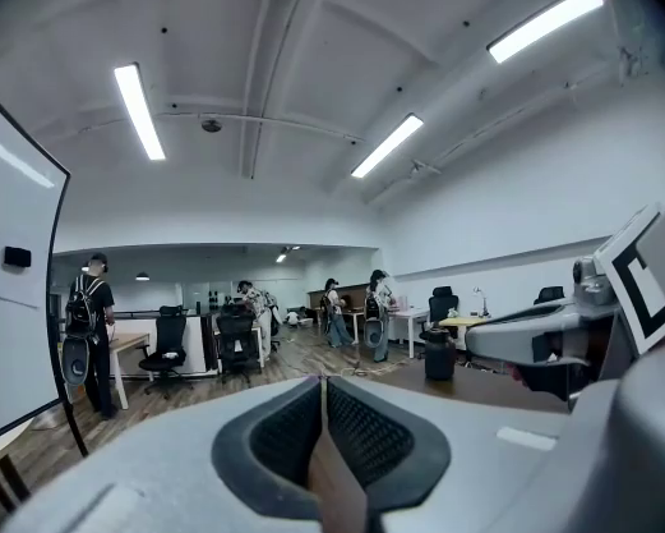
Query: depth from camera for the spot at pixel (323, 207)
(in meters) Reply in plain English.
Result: The estimated depth of the spot at pixel (323, 207) from the camera is 3.73 m.
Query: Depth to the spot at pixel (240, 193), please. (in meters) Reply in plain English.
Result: The distance from the camera to the spot at pixel (240, 193) comes out to 3.06 m.
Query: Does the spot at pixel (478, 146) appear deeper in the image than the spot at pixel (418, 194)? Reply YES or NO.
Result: NO
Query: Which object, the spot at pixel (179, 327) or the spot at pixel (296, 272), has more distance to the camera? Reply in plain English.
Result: Checking the spot at pixel (179, 327) against the spot at pixel (296, 272), the farther from the camera turns out to be the spot at pixel (296, 272).
